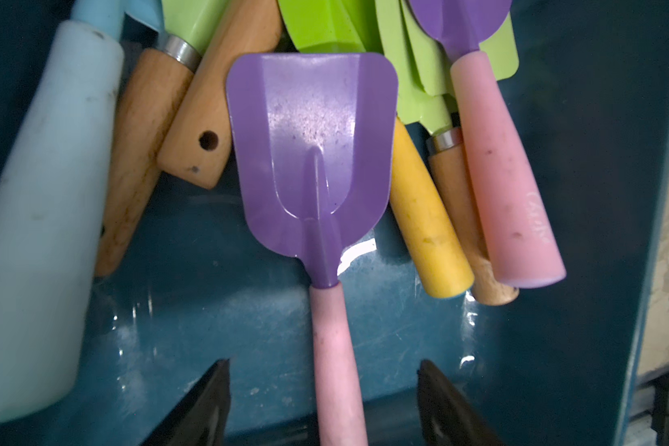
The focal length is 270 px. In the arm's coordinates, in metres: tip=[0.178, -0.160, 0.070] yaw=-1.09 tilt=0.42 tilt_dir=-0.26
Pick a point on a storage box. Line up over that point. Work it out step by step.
Storage box: pixel (211, 322)
Going straight down, the gripper lands at: (298, 279)
Offset right in the image ≈ -0.046 m
Offset up in the image ≈ -0.017 m
Image right, in the arm's axes = (cos(yaw), sin(yaw)) = (cos(-1.09), sin(-1.09)) = (0.462, -0.887)
Image up, in the arm's axes = (-sin(yaw), cos(yaw)) = (0.887, 0.462)
Move = offset right * image right + offset up * image up = -0.046 * (0.462, -0.887) + (-0.017) * (0.887, 0.462) = (-0.036, 0.033) m
New position = tip + move = (0.178, -0.160) + (-0.036, 0.033) = (0.142, -0.127) m
Length of the move = sqrt((-0.036)^2 + 0.033^2) = 0.049 m
Already lined up (within 0.02 m)? 0.049 >= 0.02, so no
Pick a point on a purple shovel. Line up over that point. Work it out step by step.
Purple shovel: pixel (309, 138)
Going straight down, the gripper lands at: (298, 279)
Offset right in the image ≈ 0.001 m
Offset up in the image ≈ 0.069 m
Image right, in the arm's axes = (cos(yaw), sin(yaw)) = (cos(-1.09), sin(-1.09)) = (0.462, -0.887)
Image up, in the arm's axes = (-sin(yaw), cos(yaw)) = (0.887, 0.462)
Move = offset right * image right + offset up * image up = 0.001 * (0.462, -0.887) + 0.069 * (0.887, 0.462) = (0.062, 0.031) m
New position = tip + move = (0.178, -0.160) + (0.062, 0.031) = (0.240, -0.129) m
Length of the move = sqrt(0.062^2 + 0.031^2) = 0.069 m
Already lined up (within 0.02 m)? 0.069 >= 0.02, so no
